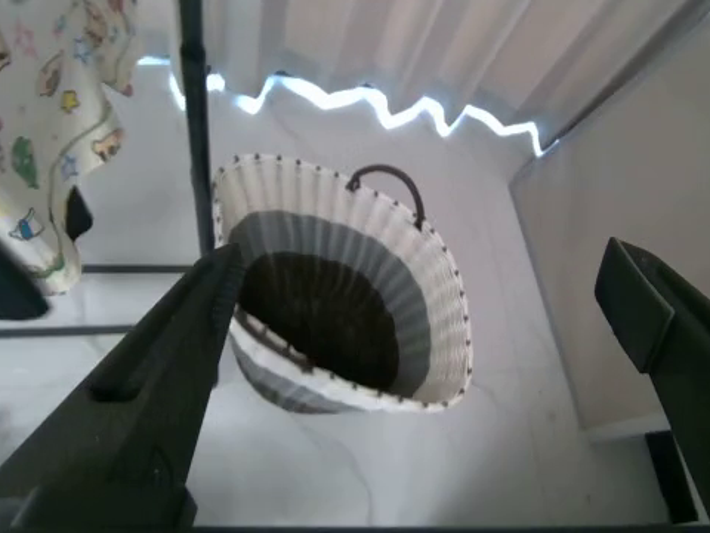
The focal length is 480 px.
more distant: the surface at (573, 142) or the surface at (681, 206) - The surface at (573, 142)
more distant: the surface at (494, 208) or the surface at (354, 478) - The surface at (494, 208)
more distant: the surface at (515, 205) or the surface at (454, 64) - The surface at (515, 205)
the surface at (389, 425) camera depth - 1.11 m
the surface at (573, 142) ↔ the surface at (454, 64) distance - 0.40 m
